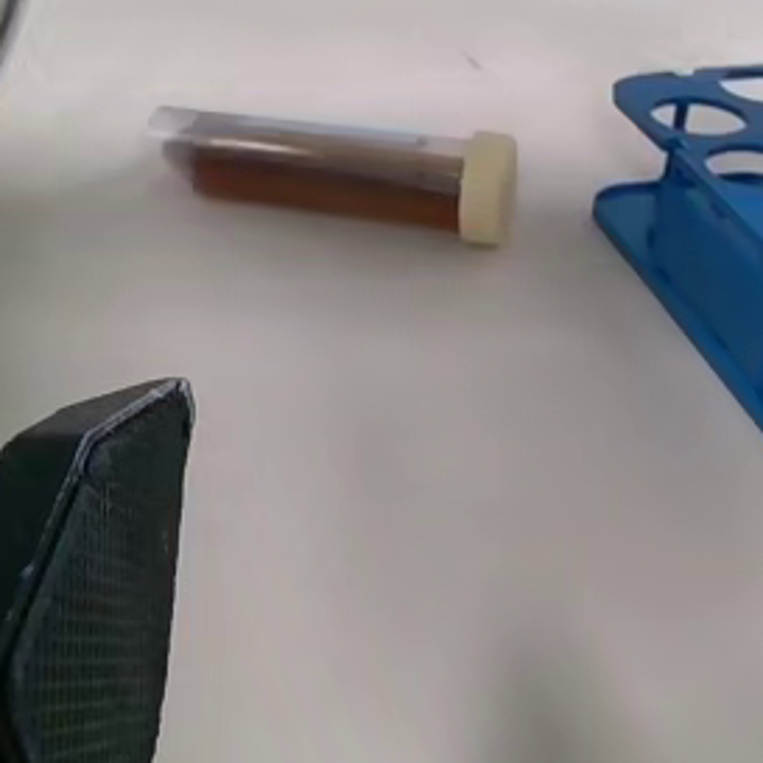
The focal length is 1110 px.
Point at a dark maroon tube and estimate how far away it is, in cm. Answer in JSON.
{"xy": [336, 174], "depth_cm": 33.2}
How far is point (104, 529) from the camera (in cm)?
7.7
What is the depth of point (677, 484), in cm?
25.3
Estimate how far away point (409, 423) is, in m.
0.267
